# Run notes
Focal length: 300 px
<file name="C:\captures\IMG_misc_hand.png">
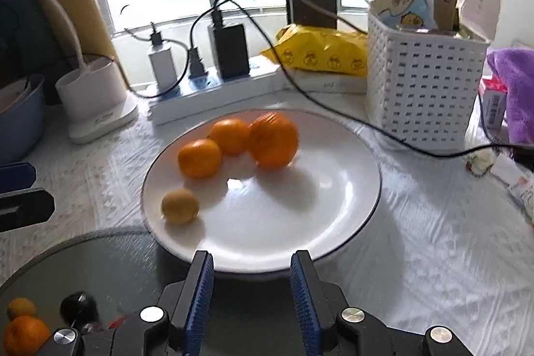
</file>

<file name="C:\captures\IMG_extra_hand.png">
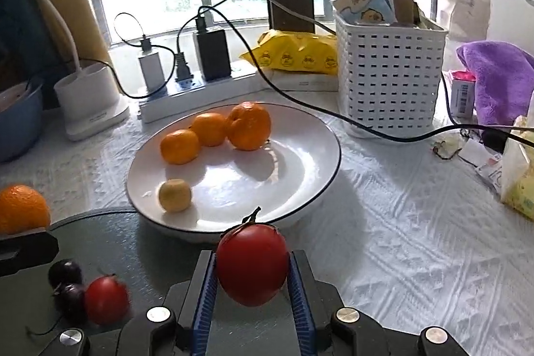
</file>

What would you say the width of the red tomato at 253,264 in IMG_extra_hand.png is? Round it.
~3 centimetres
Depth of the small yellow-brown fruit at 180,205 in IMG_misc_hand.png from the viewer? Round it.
~20 centimetres
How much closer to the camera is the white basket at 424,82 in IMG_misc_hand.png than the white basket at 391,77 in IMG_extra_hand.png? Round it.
3 centimetres
